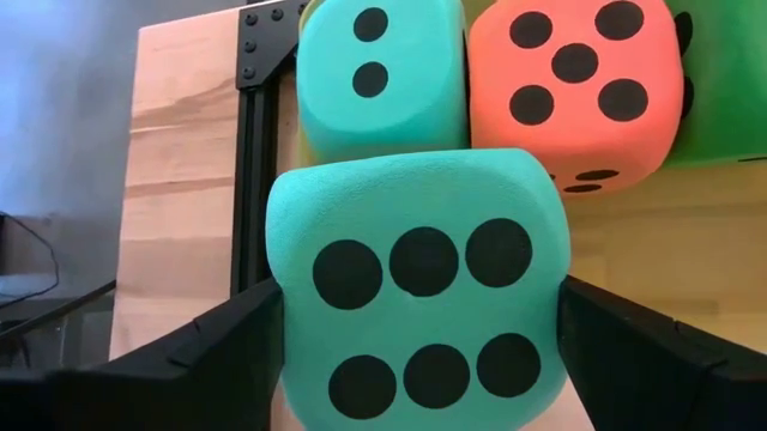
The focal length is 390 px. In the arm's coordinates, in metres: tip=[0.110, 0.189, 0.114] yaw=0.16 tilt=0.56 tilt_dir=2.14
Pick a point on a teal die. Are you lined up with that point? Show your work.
Teal die: pixel (417, 287)
Where the gripper would land: (422, 286)
Error right in the image: about 0.001 m
Error up in the image: about 0.000 m
Image right, in the arm's axes = (cos(yaw), sin(yaw)) = (cos(0.16), sin(0.16)) = (0.987, 0.159)
Image up, in the arm's axes = (-sin(yaw), cos(yaw)) = (-0.159, 0.987)
Move = error right * image right + error up * image up = 0.001 * (0.987, 0.159) + 0.000 * (-0.159, 0.987) = (0.001, 0.000) m
Goal = tip + move = (0.110, 0.189) + (0.001, 0.000) = (0.111, 0.189) m
Length of the move = sqrt(0.001^2 + 0.000^2) = 0.001 m
Lined up (within 0.02 m)? 0.001 < 0.02, so yes
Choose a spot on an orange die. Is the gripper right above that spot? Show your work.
Orange die: pixel (575, 87)
Where the gripper would land: (422, 286)
Error right in the image: about 0.055 m
Error up in the image: about 0.074 m
Image right, in the arm's axes = (cos(yaw), sin(yaw)) = (cos(0.16), sin(0.16)) = (0.987, 0.159)
Image up, in the arm's axes = (-sin(yaw), cos(yaw)) = (-0.159, 0.987)
Move = error right * image right + error up * image up = 0.055 * (0.987, 0.159) + 0.074 * (-0.159, 0.987) = (0.043, 0.082) m
Goal = tip + move = (0.110, 0.189) + (0.043, 0.082) = (0.153, 0.271) m
Length of the move = sqrt(0.043^2 + 0.082^2) = 0.093 m
Lined up (within 0.02 m)? 0.093 >= 0.02, so no
